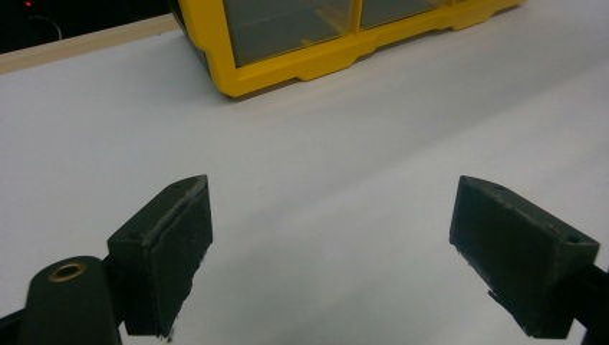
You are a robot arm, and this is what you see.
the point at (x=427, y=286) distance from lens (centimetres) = 17.5
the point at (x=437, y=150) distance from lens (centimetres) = 23.9
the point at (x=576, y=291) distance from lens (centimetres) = 6.7
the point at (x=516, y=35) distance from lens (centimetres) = 34.3
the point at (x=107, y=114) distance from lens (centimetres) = 26.8
